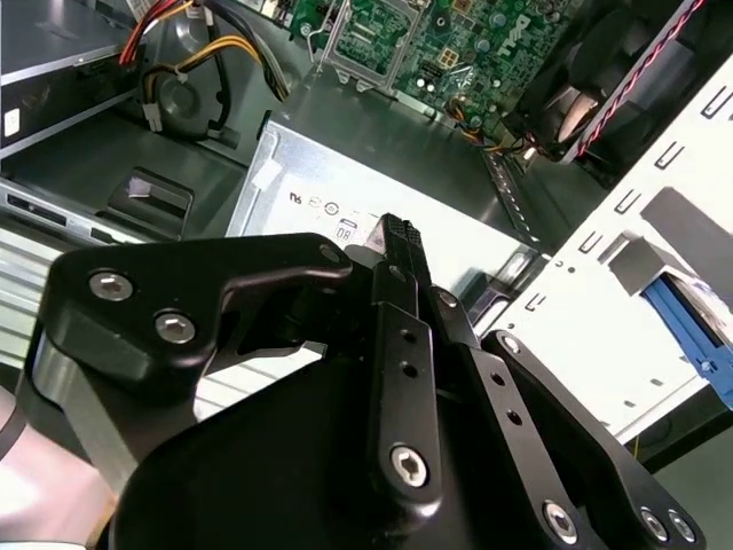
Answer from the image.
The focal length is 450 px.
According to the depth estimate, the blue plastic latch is 300 mm from the camera.
